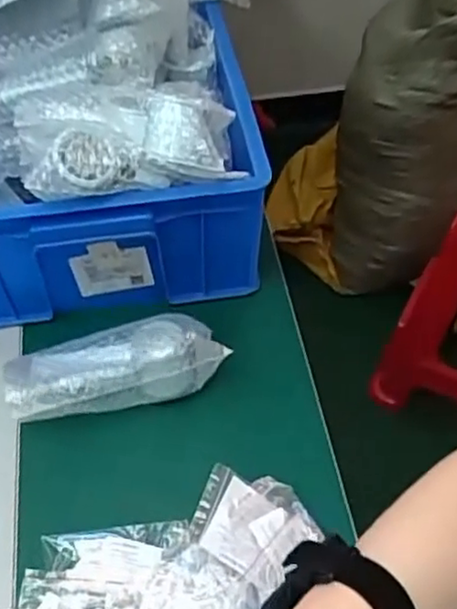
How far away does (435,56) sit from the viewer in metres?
1.359

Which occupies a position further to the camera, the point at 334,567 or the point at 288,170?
the point at 288,170

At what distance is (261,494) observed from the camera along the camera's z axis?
1.854ft

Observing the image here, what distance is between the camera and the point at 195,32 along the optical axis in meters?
0.803

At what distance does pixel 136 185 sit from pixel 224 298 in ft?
0.618

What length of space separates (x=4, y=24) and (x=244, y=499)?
515mm

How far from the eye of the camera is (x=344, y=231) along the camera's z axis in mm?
1627

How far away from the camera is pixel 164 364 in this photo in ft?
2.039

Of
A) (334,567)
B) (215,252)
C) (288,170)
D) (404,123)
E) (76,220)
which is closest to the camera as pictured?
(334,567)

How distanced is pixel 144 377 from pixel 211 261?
15.3 cm

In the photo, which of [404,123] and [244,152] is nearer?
[244,152]

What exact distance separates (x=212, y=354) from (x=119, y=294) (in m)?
0.151

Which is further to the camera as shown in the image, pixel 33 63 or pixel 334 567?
pixel 33 63

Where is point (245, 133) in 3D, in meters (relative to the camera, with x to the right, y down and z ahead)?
(0.017, -0.171, 0.688)

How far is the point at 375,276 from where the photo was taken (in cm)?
167.7

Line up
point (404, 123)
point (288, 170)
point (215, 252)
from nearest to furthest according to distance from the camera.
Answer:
point (215, 252)
point (404, 123)
point (288, 170)

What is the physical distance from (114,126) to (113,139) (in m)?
0.013

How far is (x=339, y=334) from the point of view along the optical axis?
1.654m

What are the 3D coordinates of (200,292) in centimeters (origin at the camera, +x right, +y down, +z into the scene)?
(-3.2, -1.2, 73.8)

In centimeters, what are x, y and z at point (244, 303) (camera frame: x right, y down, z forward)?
(1.9, 0.0, 76.3)

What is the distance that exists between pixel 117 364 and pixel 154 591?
206mm

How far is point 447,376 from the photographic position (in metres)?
1.300

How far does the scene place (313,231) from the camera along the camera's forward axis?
1730mm
